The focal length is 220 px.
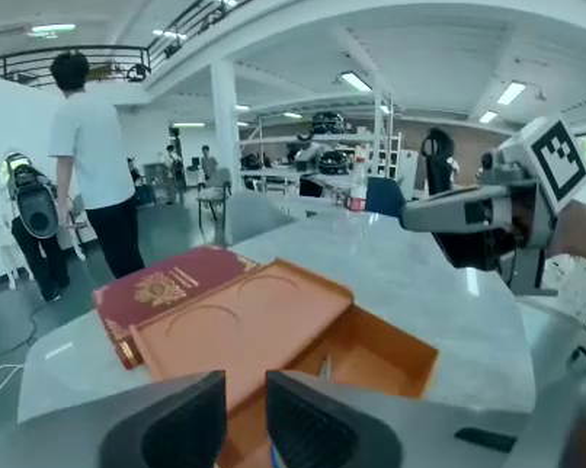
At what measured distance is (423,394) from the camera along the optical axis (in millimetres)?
165

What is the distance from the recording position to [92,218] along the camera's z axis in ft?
3.11

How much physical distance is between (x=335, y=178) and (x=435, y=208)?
2.29 m

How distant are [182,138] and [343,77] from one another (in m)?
4.04

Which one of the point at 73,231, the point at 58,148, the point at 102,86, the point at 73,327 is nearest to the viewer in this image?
the point at 73,327

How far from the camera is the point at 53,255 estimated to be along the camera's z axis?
1.22m

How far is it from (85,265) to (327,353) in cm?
281.7

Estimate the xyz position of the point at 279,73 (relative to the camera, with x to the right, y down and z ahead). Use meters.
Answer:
(-0.128, -3.129, 3.900)

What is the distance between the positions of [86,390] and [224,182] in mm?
2857

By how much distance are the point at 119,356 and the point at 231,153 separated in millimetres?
3075

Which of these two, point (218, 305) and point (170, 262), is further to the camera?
point (170, 262)

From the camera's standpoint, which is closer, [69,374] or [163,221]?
[69,374]

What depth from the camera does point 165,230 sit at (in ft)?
9.63

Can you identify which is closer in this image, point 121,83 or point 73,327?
point 73,327

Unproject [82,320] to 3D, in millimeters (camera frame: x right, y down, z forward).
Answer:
(-371, 147, 258)

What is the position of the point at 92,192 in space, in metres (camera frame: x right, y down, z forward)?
(-1.074, -0.273, 0.899)

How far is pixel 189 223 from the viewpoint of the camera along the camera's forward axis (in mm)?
3296

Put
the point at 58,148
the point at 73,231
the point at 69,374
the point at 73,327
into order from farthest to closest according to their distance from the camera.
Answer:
the point at 73,231 > the point at 58,148 > the point at 73,327 > the point at 69,374

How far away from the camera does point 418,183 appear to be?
6175 mm

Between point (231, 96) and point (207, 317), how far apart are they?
10.751ft

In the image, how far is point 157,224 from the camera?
126.31 inches

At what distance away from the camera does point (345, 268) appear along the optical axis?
1.654 ft

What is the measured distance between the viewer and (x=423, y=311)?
366mm
